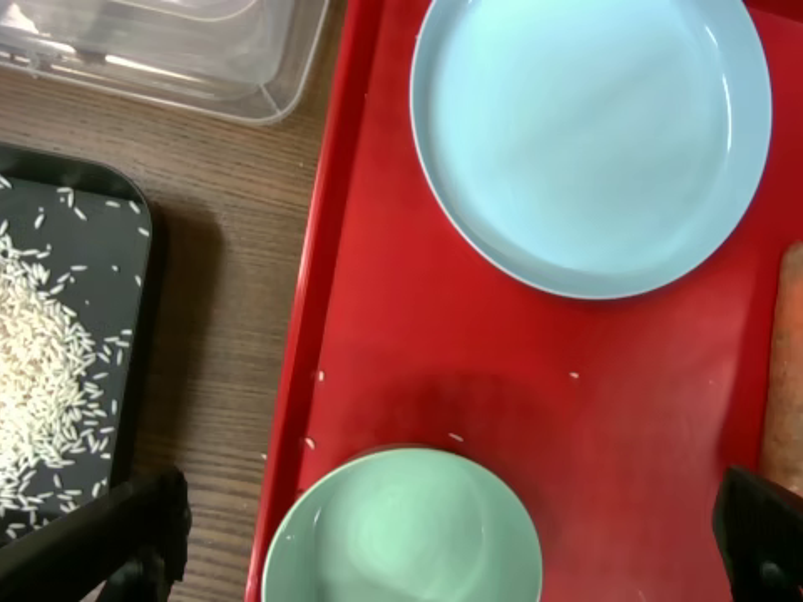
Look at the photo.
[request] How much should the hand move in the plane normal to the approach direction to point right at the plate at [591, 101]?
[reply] Right by 0.070 m, up by 0.043 m
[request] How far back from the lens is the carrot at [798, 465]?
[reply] ~0.275 m
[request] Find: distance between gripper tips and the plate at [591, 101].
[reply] ~0.239 m
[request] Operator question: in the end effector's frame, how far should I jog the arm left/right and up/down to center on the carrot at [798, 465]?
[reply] Right by 0.176 m, down by 0.124 m
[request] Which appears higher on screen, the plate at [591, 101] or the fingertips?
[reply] The plate at [591, 101]
